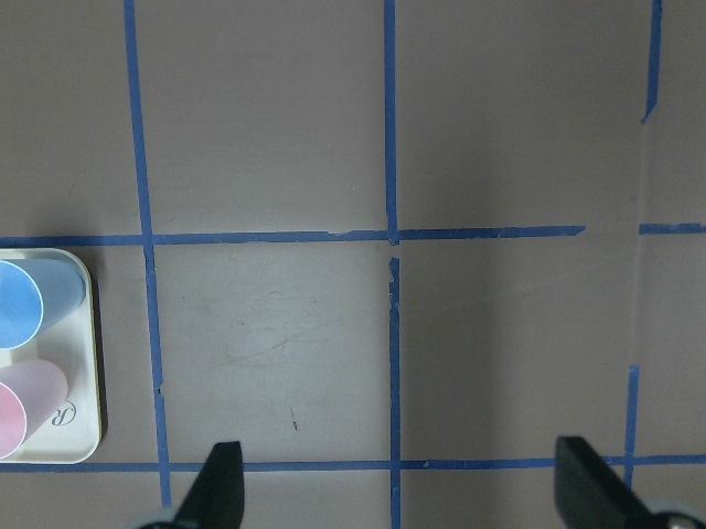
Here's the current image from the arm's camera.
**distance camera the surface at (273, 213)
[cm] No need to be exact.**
50cm

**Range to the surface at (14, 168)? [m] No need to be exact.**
0.49m

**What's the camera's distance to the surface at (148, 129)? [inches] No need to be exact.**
19in

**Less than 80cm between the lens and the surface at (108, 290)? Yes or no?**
yes

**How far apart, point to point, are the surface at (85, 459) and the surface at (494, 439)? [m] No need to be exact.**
0.42m

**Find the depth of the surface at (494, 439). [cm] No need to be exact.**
53cm

